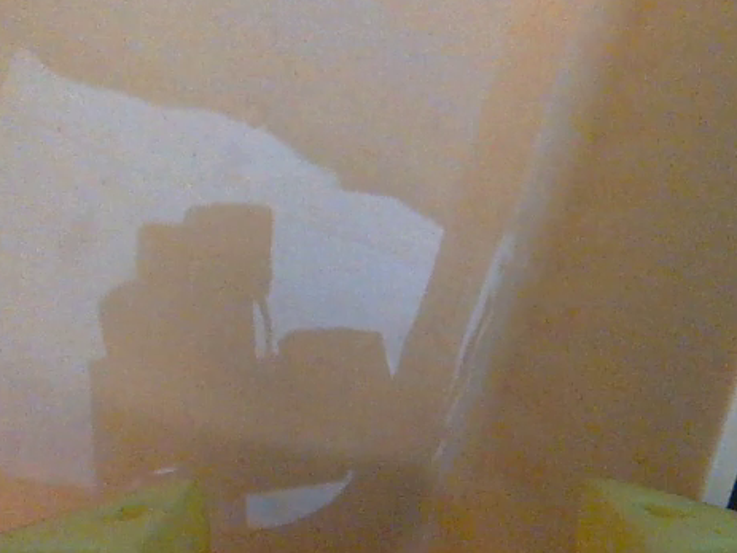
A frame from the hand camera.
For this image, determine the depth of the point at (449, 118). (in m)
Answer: 0.141 m
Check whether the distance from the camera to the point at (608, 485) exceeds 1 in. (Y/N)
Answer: Y
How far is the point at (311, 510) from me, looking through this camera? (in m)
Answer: 0.134 m
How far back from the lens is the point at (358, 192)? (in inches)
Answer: 5.4 in
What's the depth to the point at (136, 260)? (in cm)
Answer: 12.9 cm
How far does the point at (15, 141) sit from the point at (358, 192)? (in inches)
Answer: 2.8 in
